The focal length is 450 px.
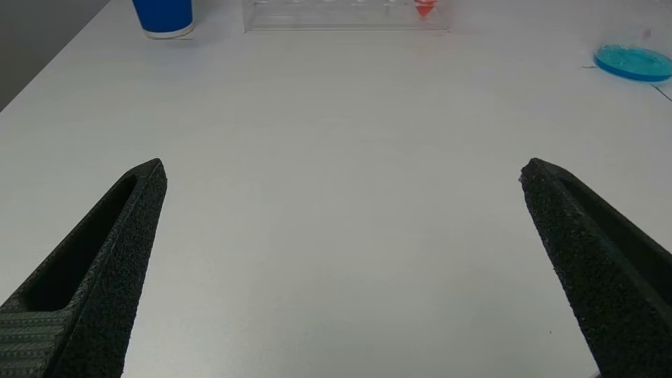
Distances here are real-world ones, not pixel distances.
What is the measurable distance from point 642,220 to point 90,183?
1.235ft

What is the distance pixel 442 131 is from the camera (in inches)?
14.77

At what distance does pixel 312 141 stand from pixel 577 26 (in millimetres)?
391

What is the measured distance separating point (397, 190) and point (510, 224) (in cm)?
7.5

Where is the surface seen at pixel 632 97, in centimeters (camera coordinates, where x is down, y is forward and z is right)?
(-8.3, 42.3, 26.8)

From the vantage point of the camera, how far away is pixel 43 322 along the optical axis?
0.224 feet

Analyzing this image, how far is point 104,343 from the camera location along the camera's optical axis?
0.265ft

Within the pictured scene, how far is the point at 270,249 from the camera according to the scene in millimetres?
275

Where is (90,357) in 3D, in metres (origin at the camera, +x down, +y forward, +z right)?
(0.029, 0.075, -0.042)

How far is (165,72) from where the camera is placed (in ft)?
1.467

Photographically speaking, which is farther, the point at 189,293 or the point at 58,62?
the point at 58,62

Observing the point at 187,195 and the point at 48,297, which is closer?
the point at 48,297

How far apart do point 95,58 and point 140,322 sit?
35.5cm

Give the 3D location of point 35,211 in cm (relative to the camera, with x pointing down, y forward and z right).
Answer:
(1.5, 29.4, -20.4)

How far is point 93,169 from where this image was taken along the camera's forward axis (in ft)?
1.075

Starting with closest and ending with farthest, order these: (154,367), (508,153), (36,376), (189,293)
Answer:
(36,376)
(154,367)
(189,293)
(508,153)

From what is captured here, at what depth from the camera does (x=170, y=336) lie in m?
0.229

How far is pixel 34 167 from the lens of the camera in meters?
0.329

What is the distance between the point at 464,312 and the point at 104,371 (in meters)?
0.202

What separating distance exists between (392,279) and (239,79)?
26.8 centimetres

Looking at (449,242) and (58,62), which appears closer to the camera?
(449,242)

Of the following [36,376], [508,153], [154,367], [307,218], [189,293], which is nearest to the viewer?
[36,376]

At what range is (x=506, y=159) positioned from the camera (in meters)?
0.347
